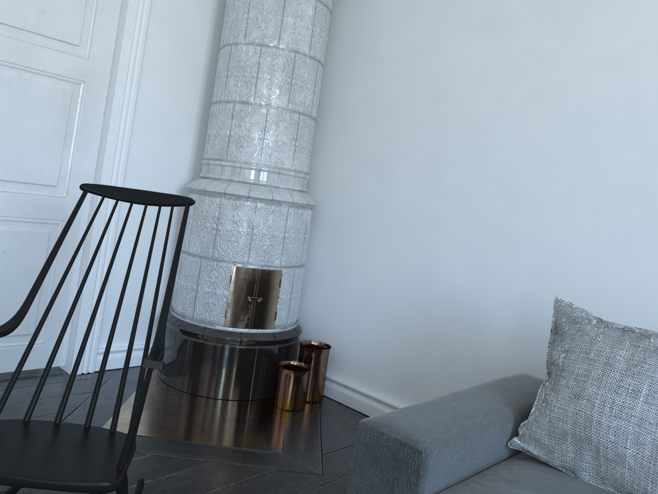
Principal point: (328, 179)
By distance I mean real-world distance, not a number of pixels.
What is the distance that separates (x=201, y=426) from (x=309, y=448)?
49 centimetres

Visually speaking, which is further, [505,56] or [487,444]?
[505,56]

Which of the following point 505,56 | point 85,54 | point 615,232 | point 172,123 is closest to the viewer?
point 615,232

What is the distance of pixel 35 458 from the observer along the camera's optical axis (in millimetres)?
1287

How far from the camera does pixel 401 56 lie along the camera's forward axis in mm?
3051

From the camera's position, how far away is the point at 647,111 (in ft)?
7.21

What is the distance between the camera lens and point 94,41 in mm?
2919

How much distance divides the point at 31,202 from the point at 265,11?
59.4 inches

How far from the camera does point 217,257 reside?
2.89m

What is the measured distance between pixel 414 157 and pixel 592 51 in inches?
37.8

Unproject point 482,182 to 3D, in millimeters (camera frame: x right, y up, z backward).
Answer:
(714, -13, -2637)

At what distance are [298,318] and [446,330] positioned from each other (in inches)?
39.2

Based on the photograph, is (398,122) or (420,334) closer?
(420,334)

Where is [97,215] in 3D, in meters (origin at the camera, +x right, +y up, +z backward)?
(-1.19, -0.19, -2.92)

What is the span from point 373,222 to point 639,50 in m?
1.47

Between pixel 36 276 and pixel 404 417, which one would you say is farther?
pixel 36 276

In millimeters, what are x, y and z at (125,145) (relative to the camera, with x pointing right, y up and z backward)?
(-1078, 179, -3000)

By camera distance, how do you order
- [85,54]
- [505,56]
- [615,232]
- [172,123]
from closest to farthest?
[615,232]
[505,56]
[85,54]
[172,123]

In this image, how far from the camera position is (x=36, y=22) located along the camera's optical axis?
107 inches

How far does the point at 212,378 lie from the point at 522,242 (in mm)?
1640

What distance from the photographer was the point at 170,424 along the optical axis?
8.07 ft

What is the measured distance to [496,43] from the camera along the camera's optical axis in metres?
2.68

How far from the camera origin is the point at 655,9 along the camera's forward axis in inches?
87.6
